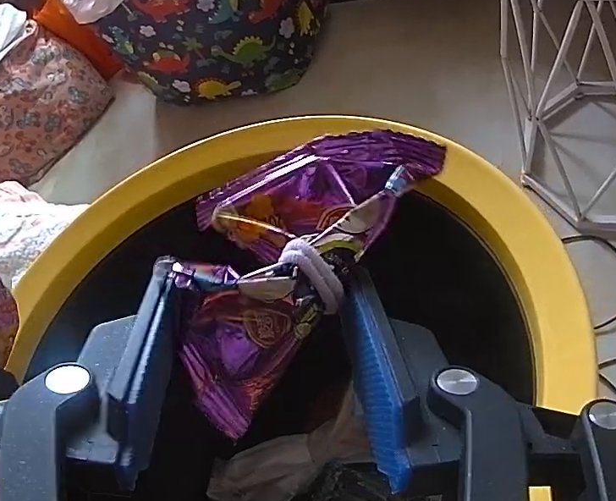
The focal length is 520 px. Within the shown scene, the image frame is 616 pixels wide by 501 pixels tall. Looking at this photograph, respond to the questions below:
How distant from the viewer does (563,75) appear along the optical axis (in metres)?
0.868

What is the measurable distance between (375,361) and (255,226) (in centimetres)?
4.6

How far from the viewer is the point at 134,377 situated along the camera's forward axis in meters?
0.084

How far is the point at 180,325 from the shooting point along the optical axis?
11.3 cm

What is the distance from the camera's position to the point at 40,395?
7.4cm

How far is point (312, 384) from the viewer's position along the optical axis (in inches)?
14.37

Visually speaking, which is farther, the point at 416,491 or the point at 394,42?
the point at 394,42

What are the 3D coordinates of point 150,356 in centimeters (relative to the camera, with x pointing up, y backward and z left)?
(-2.0, -9.1, 2.8)

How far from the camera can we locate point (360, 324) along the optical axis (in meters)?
0.104

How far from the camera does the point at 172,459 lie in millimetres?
325

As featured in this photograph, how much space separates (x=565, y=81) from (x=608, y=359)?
53.2cm

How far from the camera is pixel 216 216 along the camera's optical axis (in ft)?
0.406

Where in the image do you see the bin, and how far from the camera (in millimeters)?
(545, 242), 171 millimeters

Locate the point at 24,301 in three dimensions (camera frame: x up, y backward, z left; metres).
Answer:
(-0.033, -0.246, 0.148)

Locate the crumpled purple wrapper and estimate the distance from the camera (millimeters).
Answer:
(257, 327), 116 millimeters

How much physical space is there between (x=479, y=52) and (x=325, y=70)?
14.57 inches

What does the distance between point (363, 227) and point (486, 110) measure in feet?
3.049

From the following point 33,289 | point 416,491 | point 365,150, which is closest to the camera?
point 416,491
